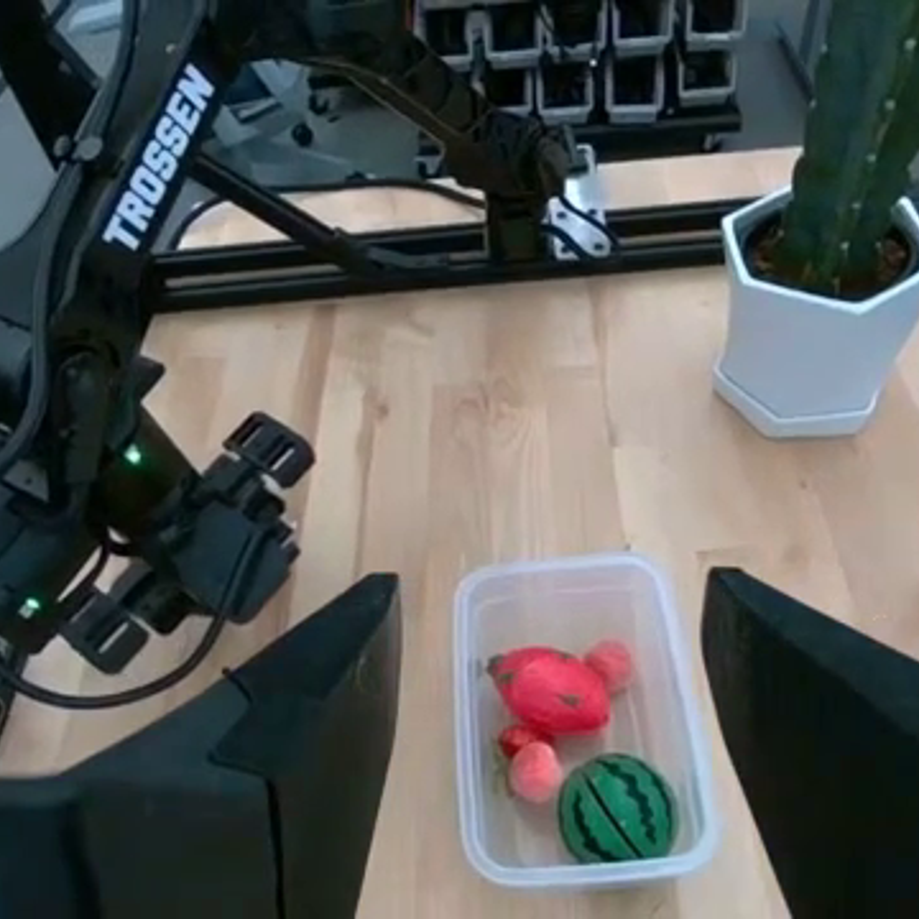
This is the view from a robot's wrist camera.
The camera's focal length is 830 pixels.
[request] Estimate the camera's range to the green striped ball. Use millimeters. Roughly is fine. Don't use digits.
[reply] four hundred ten millimetres
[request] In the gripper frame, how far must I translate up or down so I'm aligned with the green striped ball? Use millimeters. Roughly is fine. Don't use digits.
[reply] two hundred forty-nine millimetres down
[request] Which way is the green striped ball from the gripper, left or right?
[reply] right
